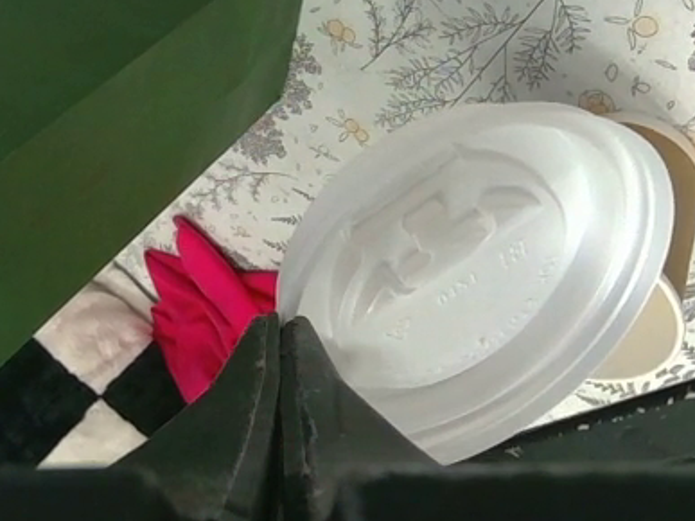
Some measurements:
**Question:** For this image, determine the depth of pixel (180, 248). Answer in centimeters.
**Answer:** I'd estimate 60.4 centimeters.

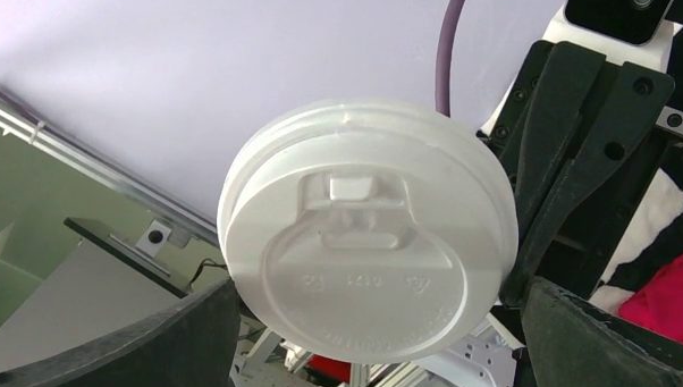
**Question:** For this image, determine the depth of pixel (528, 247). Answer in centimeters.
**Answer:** I'd estimate 14.9 centimeters.

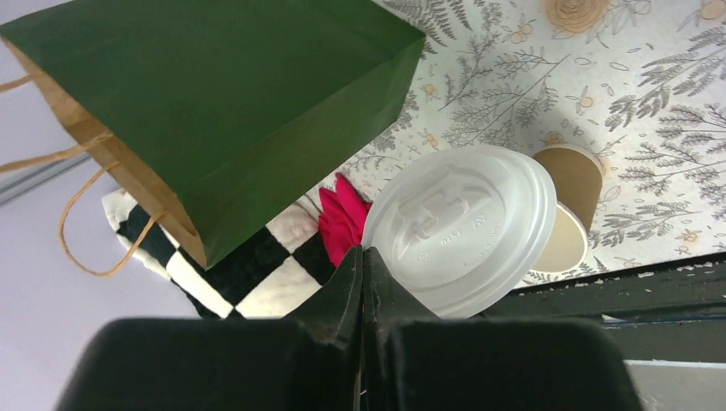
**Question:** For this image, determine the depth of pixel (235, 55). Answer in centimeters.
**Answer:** I'd estimate 28.2 centimeters.

